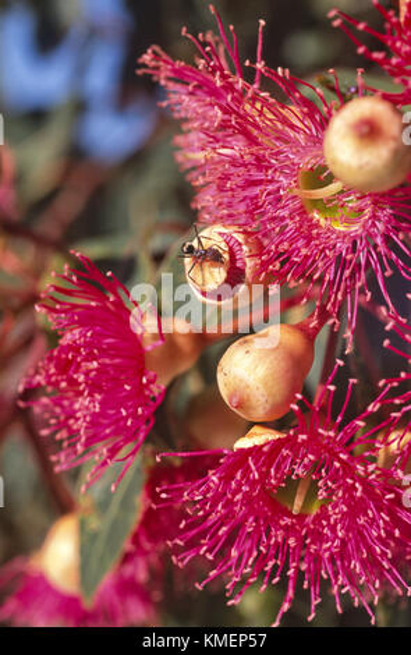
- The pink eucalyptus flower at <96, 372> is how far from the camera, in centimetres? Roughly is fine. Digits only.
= 19
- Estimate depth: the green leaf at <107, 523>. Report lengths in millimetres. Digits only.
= 214
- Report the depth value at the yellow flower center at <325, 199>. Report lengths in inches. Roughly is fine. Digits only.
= 7
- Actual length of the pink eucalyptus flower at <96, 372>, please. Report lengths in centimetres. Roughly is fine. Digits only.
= 4
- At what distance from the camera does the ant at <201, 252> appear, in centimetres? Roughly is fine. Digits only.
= 18
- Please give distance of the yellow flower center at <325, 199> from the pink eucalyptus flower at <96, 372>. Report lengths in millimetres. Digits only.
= 48
